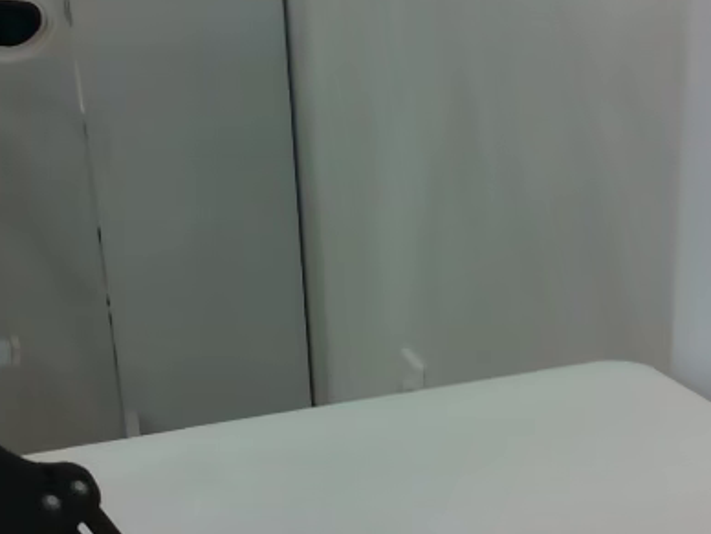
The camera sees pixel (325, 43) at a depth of 6 feet.
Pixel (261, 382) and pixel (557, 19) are 4 feet apart.
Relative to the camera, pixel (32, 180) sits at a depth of 7 feet.
